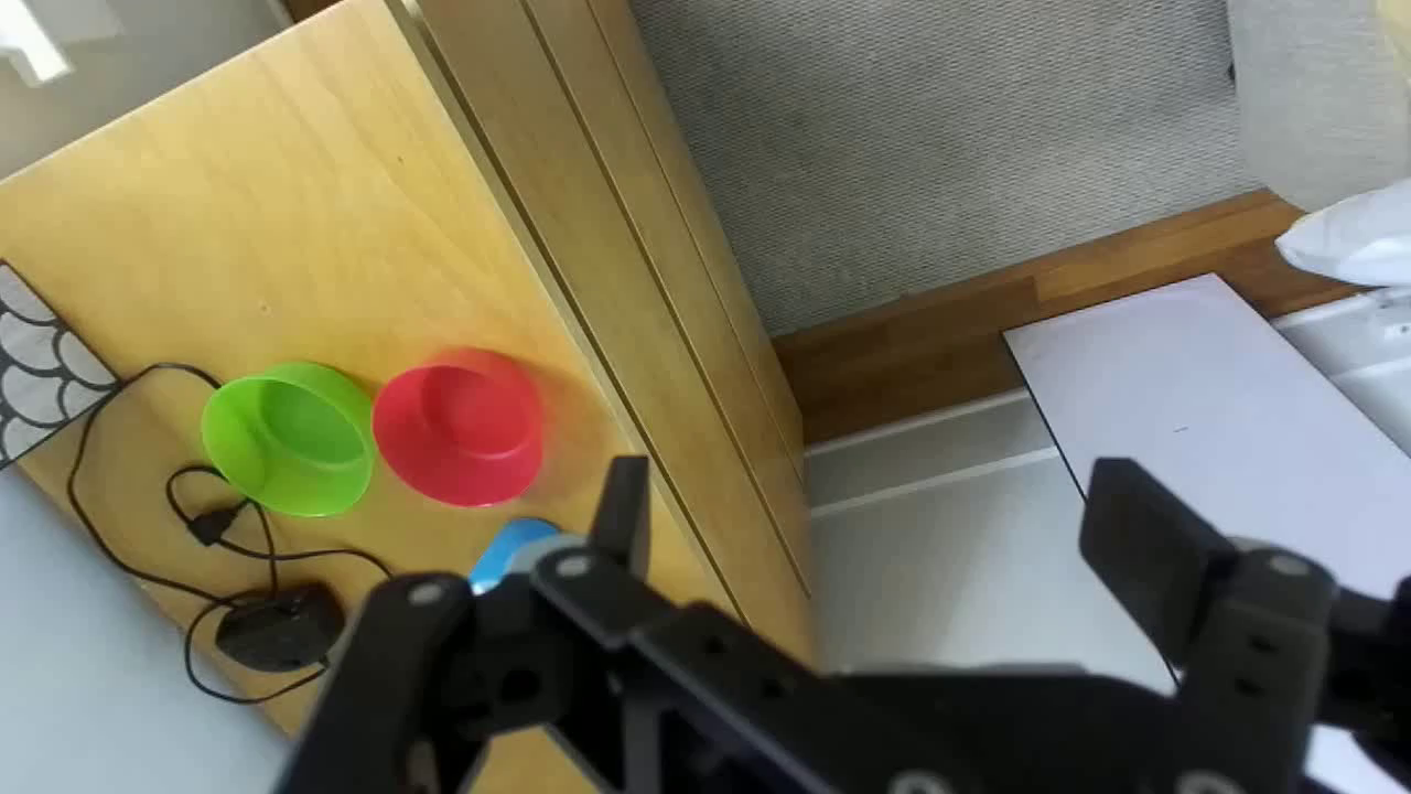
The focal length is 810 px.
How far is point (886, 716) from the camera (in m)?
0.08
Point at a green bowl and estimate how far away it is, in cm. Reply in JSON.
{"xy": [289, 438], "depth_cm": 61.8}
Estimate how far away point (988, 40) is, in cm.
113.7
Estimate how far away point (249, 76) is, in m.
0.48
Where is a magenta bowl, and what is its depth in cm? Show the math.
Pixel: (456, 429)
Opposite edges: (386, 460), (544, 405)
Span in pixels = sqrt((544 - 386)^2 + (460 - 405)^2) = 167 px
Real span: about 11.7 cm
Depth = focal length * real span / span in pixels = 810 * 11.7 / 167 = 56.7 cm
